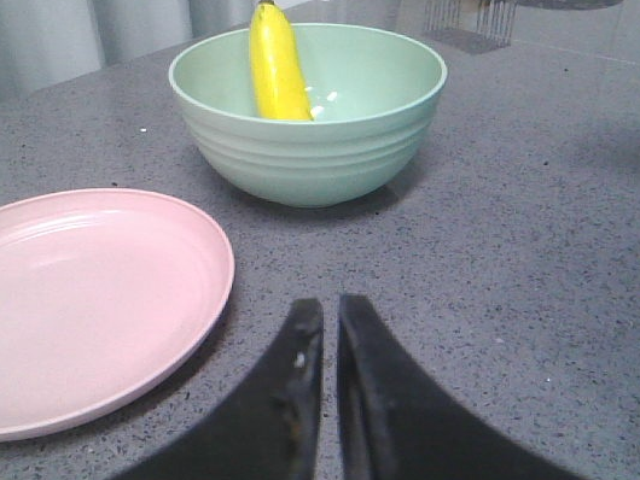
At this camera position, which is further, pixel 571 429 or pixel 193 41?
pixel 193 41

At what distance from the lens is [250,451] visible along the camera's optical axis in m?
0.06

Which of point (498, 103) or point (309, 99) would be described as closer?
point (309, 99)

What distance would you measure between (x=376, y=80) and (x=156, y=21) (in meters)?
0.39

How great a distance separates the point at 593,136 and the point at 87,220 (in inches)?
17.40

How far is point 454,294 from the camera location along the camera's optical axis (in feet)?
1.21

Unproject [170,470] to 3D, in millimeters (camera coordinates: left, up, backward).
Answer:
(14, -22, -58)

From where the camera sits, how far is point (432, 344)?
0.34 metres

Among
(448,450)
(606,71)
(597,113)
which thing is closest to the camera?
(448,450)

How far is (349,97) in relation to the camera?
504 mm

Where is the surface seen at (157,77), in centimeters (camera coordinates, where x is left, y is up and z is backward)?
(17.8, 17.8, -64.5)

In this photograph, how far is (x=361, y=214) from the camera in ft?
1.44

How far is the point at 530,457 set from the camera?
0.06 metres

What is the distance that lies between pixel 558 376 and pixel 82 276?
0.28 meters

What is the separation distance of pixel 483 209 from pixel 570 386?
16.7 centimetres

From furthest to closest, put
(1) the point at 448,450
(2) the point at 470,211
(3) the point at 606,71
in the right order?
(3) the point at 606,71 > (2) the point at 470,211 > (1) the point at 448,450

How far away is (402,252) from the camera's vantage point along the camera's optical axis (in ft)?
1.32

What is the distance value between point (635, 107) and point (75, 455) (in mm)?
584

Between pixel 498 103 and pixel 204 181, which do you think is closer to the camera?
pixel 204 181

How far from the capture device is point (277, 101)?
0.45 meters

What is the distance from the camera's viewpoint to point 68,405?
0.970 feet

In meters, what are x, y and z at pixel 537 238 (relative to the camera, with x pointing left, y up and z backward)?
(-0.153, 0.001, -0.418)

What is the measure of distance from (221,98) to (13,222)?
0.578ft
